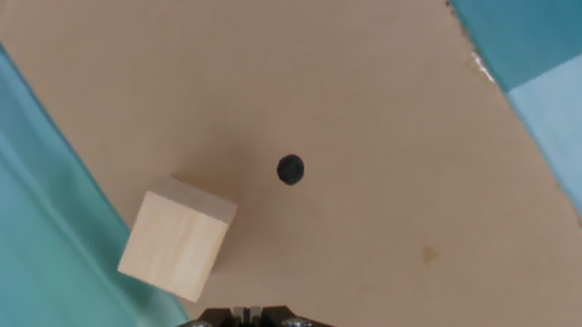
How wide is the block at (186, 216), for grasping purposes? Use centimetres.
Roughly 5.8 cm.
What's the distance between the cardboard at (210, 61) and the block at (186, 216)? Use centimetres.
Best guess: 11.8 cm.
